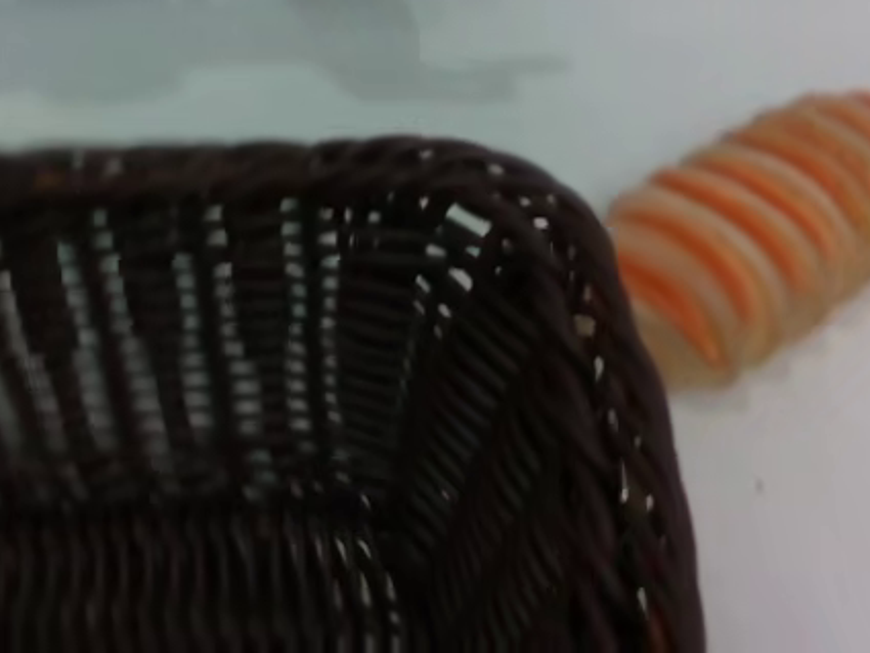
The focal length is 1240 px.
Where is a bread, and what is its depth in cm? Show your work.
Position in the image: (772, 222)
Edges: (732, 129), (833, 310)
Span in pixels = sqrt((833 - 732)^2 + (310 - 129)^2) = 207 px
Actual span ≈ 6.4 cm
Distance from the camera = focal length * actual span / span in pixels = 1240 * 6.4 / 207 = 38.3 cm
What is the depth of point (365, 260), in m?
0.304
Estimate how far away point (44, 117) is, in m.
0.473
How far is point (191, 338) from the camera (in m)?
0.319
